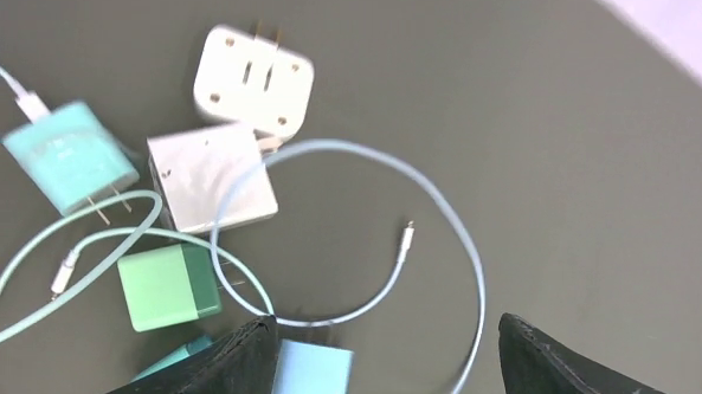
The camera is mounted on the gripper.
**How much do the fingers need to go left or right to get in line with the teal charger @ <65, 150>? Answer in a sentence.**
Relative to the jaws, the side-to-side position of the teal charger @ <65, 150> is 16.0 cm to the left.

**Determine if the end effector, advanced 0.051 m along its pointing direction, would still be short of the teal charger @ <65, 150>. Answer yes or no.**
Yes

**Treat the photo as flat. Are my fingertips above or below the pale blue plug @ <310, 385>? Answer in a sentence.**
In the photo, the fingertips are above the pale blue plug @ <310, 385>.

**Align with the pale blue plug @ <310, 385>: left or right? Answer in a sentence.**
With the gripper as reference, the pale blue plug @ <310, 385> sits to the left.

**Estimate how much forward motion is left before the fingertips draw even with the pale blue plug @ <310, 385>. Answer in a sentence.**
The fingertips would draw level with the pale blue plug @ <310, 385> after a forward move of 3.9 cm.

